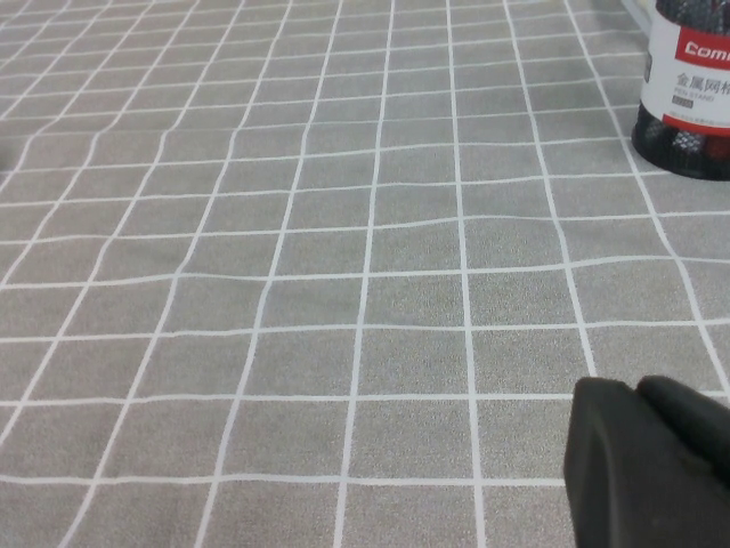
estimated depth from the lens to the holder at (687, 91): 0.33 m
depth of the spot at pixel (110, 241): 0.40 m
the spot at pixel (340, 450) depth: 0.26 m
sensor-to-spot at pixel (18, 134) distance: 0.52 m
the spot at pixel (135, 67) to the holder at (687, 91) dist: 0.44 m
